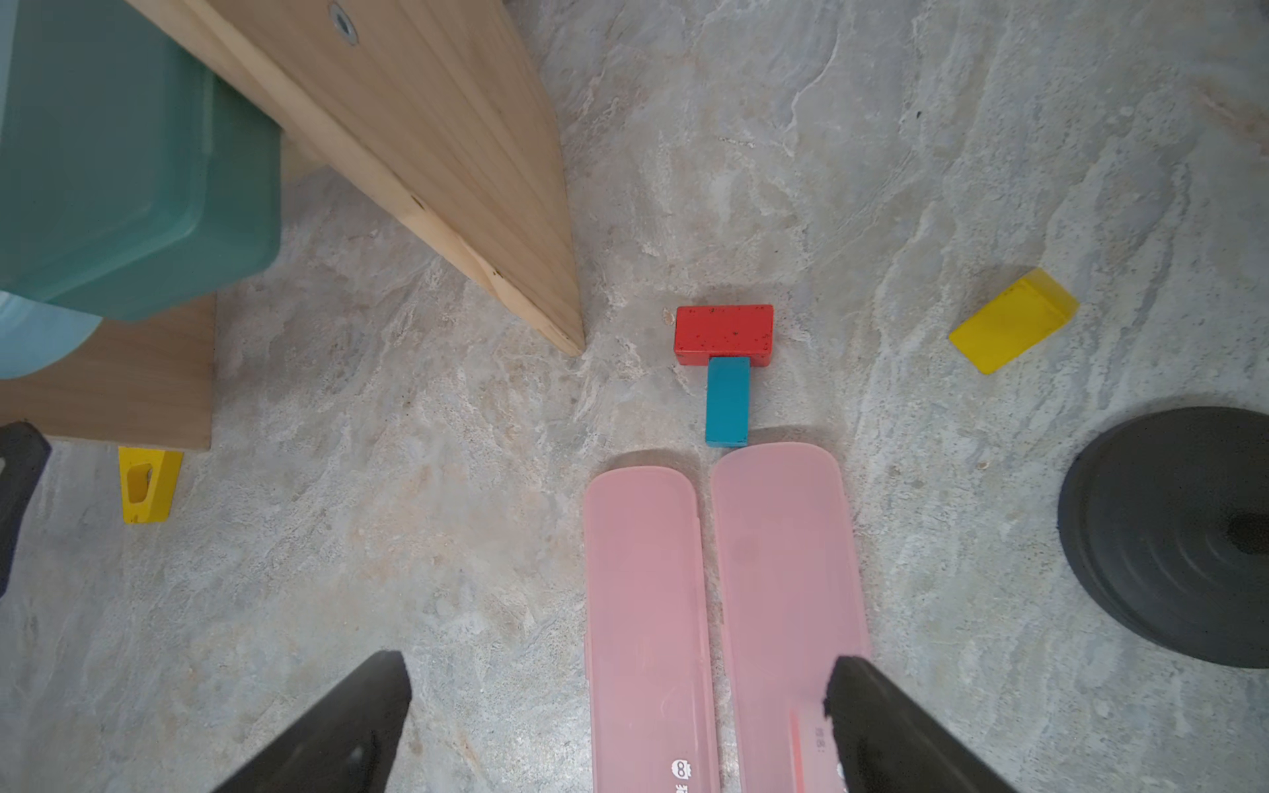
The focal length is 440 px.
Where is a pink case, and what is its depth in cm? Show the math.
Location: (654, 745)
Opposite edges: (588, 635), (706, 628)
Apparent size = √((706 − 588)² + (635 − 628)²) = 118 px
Real size ≈ 7.6 cm
Depth = focal length × real size ÷ apparent size = 440 × 7.6 ÷ 118 = 28.3 cm
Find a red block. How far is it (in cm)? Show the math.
Location: (716, 332)
Opposite edges: (675, 335), (772, 335)
Apparent size = 772 − 675 = 97 px
Real size ≈ 5.9 cm
Depth = focal length × real size ÷ apparent size = 440 × 5.9 ÷ 97 = 26.8 cm
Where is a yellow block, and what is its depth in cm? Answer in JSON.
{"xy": [1033, 306], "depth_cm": 23.0}
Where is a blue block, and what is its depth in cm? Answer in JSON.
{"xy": [729, 370], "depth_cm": 27.5}
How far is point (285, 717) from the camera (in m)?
0.359
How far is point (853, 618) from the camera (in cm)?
24.9
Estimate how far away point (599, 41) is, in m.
0.364
